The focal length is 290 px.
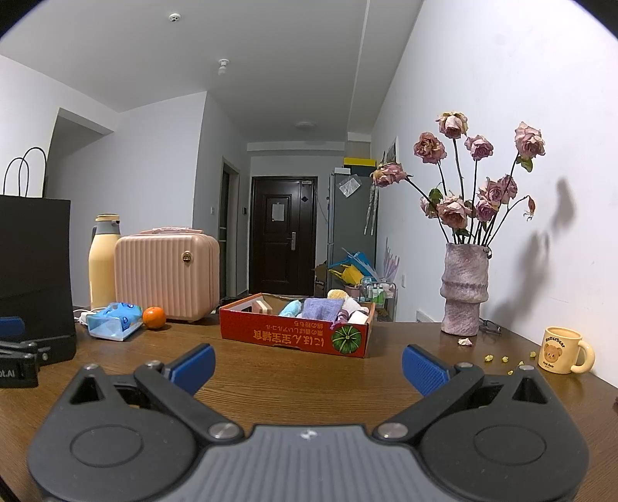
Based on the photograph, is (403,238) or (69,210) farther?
(403,238)

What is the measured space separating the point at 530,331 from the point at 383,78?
8.545 ft

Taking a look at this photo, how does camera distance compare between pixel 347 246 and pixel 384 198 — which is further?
pixel 347 246

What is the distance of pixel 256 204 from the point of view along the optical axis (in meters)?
5.01

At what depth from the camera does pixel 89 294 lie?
300.9cm

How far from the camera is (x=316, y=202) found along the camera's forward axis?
4.97 metres

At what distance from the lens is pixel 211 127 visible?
299.5 cm

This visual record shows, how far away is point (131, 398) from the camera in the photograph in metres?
0.07

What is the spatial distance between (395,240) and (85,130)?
4.31 m

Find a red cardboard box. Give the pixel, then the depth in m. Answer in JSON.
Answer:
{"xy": [293, 336], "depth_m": 0.583}

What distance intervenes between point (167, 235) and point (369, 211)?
2822 millimetres

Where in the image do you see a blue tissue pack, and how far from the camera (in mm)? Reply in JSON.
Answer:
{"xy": [112, 321], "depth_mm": 530}

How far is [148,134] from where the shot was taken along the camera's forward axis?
2725 mm

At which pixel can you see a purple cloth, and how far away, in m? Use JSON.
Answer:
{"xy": [320, 309], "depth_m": 0.623}

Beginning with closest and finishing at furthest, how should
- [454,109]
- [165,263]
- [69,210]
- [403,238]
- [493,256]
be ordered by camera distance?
[69,210] → [165,263] → [493,256] → [454,109] → [403,238]

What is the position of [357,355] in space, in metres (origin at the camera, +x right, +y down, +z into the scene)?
(0.094, 0.152, 0.553)

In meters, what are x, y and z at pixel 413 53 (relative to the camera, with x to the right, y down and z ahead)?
(0.735, -1.603, 1.478)

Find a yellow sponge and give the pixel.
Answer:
(337, 294)

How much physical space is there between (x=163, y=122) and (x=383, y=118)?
2535 millimetres

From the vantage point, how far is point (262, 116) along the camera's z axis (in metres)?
3.54

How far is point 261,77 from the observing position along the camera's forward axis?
248.1 centimetres

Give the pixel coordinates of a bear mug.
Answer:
(562, 349)
